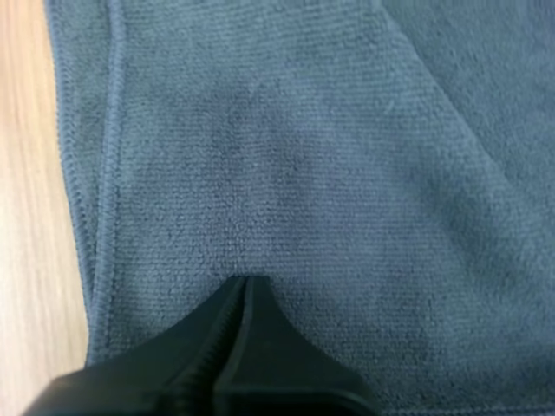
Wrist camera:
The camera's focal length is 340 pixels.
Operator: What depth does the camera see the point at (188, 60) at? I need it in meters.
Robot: Approximately 0.132 meters.
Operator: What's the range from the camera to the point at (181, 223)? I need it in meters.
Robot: Approximately 0.124 meters.
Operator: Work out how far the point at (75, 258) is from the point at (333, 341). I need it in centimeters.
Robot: Approximately 9.5 centimeters.
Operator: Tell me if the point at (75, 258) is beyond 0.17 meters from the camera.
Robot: No.
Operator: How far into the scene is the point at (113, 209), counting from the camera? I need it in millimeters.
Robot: Approximately 120 millimeters.
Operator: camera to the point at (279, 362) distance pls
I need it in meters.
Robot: Approximately 0.062 meters.
